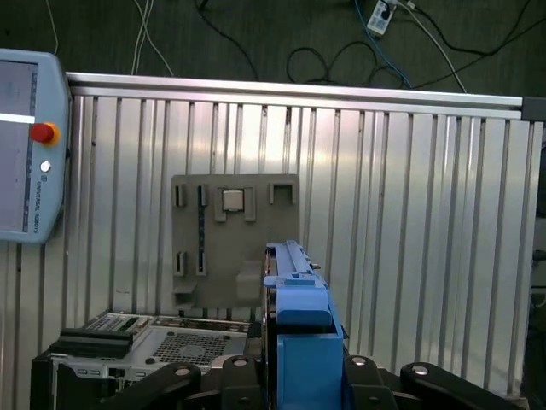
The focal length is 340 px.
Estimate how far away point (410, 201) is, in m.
0.557
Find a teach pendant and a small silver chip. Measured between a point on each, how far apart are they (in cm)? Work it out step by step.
Teach pendant: at (26, 144), depth ≈ 52.3 cm
Small silver chip: at (233, 200), depth ≈ 54.1 cm
Difference across the image ≈ 33.3 cm
Depth difference = 54.1 - 52.3 = 1.8 cm
Distance = sqrt(difference across the image^2 + depth difference^2) = sqrt(33.3^2 + 1.8^2) = 33.3 cm
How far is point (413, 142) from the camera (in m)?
0.554
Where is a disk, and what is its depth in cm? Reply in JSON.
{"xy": [297, 294], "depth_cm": 11.5}
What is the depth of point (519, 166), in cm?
55.4
